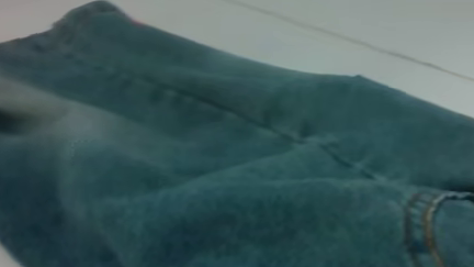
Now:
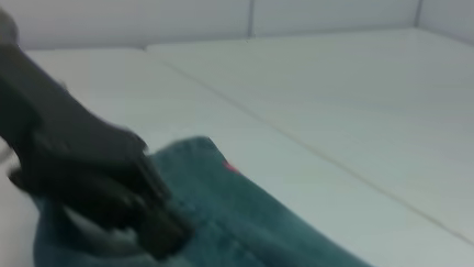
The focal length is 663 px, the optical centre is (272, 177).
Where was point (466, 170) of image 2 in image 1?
[426, 5]
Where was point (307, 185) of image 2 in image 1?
[255, 43]
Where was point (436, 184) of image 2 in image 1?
[395, 22]
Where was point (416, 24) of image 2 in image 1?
out of view
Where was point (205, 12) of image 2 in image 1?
out of view
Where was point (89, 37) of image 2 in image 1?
out of view
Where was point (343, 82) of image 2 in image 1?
out of view
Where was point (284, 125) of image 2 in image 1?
out of view
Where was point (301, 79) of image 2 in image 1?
out of view
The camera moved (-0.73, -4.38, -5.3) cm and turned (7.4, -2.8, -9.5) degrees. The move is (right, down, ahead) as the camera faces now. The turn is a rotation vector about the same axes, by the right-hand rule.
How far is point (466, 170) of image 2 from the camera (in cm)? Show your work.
In image 1: (426, 5)
Lens distortion: small
Without the rotation = (426, 5) rotated by (-7.4, 2.8, 9.5) degrees = (476, 122)
Parallax in y = 122 - 170 = -48 px
Pixels from centre = 122 - 177 = -55 px
Depth = (focal length × move down - pixels from centre × move ahead) / parallax = (663 × (-4.38) - (-55) × (-5.3)) / (-48) = (-2903.94 - 291.5) / (-48) = -3195.44 / (-48) = 66.6 cm
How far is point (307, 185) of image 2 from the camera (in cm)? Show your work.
In image 1: (255, 43)
Lens distortion: small
Without the rotation = (255, 43) rotated by (-7.4, 2.8, 9.5) degrees = (302, 132)
Parallax in y = 132 - 185 = -53 px
Pixels from centre = 132 - 177 = -45 px
Depth = (focal length × move down - pixels from centre × move ahead) / parallax = (663 × (-4.38) - (-45) × (-5.3)) / (-53) = (-2903.94 - 238.5) / (-53) = -3142.44 / (-53) = 59.3 cm
